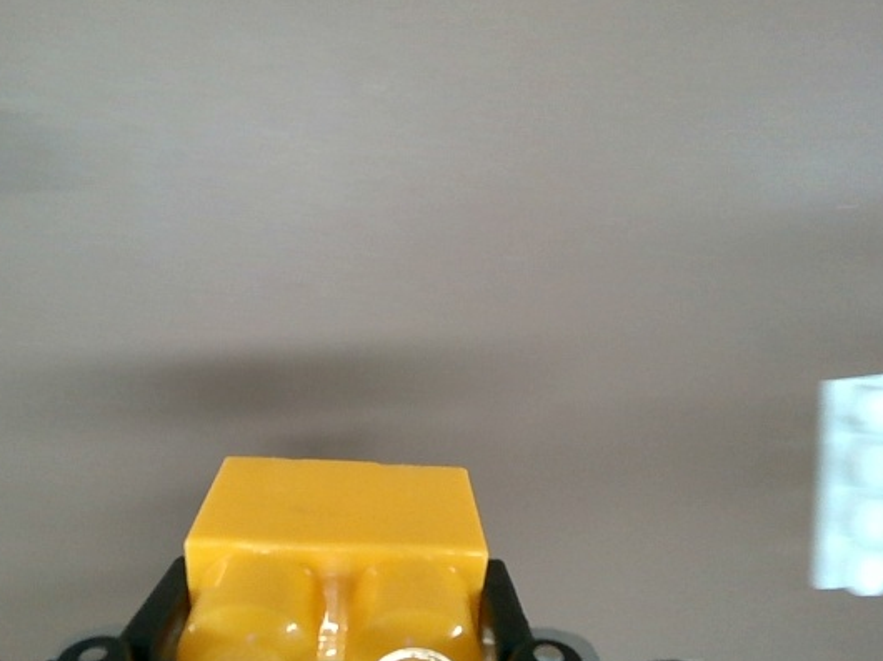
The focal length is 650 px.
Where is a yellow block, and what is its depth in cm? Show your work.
Position in the image: (332, 561)
Edges: (189, 585), (479, 597)
Apparent size = sqrt((479 - 189)^2 + (597 - 585)^2) = 290 px
Actual size: about 6.0 cm
Distance from the camera = focal length * actual size / apparent size = 650 * 6.0 / 290 = 13.4 cm
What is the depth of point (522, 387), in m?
0.326
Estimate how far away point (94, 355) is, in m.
0.283
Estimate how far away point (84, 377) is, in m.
0.284
